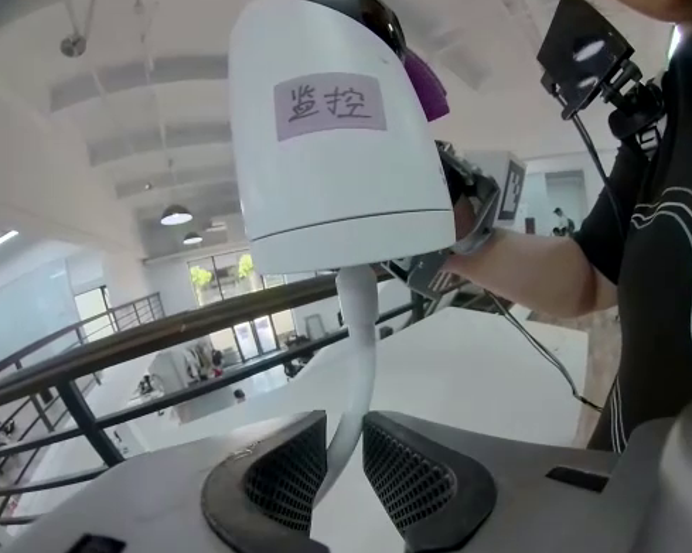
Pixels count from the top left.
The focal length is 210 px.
### Estimate the distance that separates the spot at x=343, y=375 and the spot at x=501, y=342. Give it in cm.
approx. 55.3 cm

### Estimate the distance that separates the spot at x=392, y=398 and the spot at x=248, y=330. Give it in cm.
approx. 844.4 cm

### Estimate the distance that separates the spot at x=511, y=392 and the spot at x=231, y=221. Give it in cm.
approx. 748.4 cm

### How far from the camera would you say the spot at x=392, y=398 is, in cm?
approx. 48.3 cm

### Measure how much further back the spot at x=231, y=221 is relative to the spot at x=511, y=392. Give it in cm.
approx. 595.0 cm

### Taking 130 cm as the threshold, is the spot at x=343, y=375 beyond it from the camera?
no

### the depth at the spot at x=501, y=342, in cm?
approx. 61.5 cm

